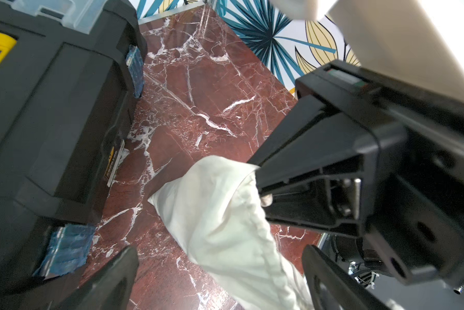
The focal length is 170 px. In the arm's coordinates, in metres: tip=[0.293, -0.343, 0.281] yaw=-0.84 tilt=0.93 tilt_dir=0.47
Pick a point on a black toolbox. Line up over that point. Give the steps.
Black toolbox: pixel (53, 103)
Spot straight below the gripper: (173, 241)
Offset right in the image ≈ -0.148 m
Offset up in the image ≈ 0.123 m
Image right, in the arm's axes = (cos(yaw), sin(yaw)) = (cos(-0.84), sin(-0.84)) = (0.667, -0.745)
Image up, in the arm's axes = (-sin(yaw), cos(yaw)) = (0.745, 0.667)
Move = offset right * image right + offset up * image up = -0.148 * (0.667, -0.745) + 0.123 * (0.745, 0.667) = (-0.007, 0.192) m
Goal = tip + move = (0.293, -0.343) + (-0.007, 0.192) = (0.286, -0.151) m
Length of the move = sqrt((-0.007)^2 + 0.192^2) = 0.192 m
Lined up already (within 0.02 m)? 0.192 >= 0.02, so no
